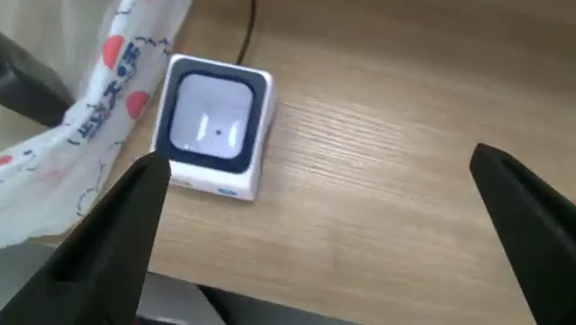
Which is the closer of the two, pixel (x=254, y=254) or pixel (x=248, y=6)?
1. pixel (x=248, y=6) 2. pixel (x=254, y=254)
2
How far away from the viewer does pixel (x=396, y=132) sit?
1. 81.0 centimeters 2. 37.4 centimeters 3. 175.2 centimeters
2
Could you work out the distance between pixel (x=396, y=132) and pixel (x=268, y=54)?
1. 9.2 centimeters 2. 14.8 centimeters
2
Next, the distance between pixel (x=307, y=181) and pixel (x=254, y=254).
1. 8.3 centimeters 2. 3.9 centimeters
1
